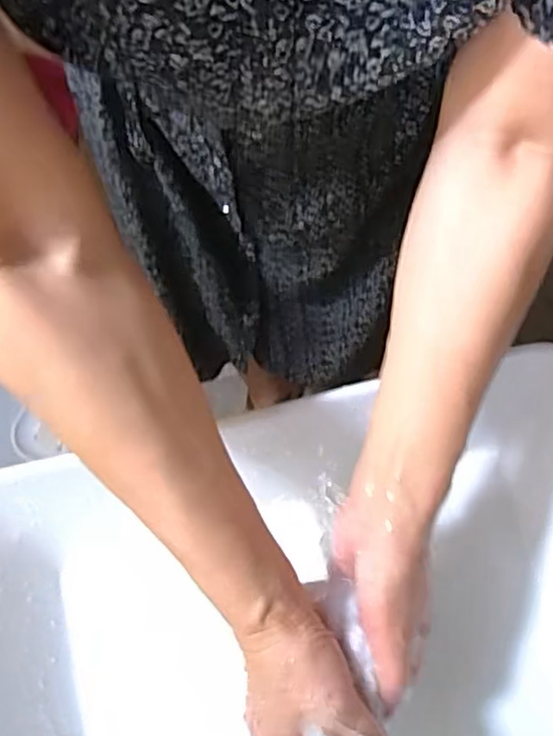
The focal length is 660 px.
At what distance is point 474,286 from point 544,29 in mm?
117

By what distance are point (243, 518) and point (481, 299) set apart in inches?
6.77

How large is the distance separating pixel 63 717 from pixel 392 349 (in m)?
0.35

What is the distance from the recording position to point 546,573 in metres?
0.47

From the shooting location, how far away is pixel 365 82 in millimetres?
302

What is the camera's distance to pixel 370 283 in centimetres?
74.1

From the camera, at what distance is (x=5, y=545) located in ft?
1.60

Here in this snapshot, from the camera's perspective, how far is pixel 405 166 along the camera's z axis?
54.6cm

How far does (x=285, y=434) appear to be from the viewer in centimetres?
47.4

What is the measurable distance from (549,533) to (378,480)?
0.19 meters

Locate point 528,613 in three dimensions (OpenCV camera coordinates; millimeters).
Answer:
(200, 195, 480)

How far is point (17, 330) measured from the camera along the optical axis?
309 millimetres

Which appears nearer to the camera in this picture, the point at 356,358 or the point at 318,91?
the point at 318,91

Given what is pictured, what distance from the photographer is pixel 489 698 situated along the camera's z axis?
18.48 inches

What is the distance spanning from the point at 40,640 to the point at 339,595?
0.758 feet

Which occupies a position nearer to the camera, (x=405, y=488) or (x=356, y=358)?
(x=405, y=488)

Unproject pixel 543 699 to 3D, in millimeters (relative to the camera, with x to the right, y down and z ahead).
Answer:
(202, 252, 451)

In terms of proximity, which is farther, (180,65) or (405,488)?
(405,488)

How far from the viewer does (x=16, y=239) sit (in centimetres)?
30.0

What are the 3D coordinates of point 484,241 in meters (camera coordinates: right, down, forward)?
(0.107, -0.063, 0.329)

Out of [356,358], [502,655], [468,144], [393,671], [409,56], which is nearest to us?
[409,56]

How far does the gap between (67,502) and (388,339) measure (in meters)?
0.30

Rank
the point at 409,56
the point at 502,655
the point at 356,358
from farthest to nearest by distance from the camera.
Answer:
1. the point at 356,358
2. the point at 502,655
3. the point at 409,56
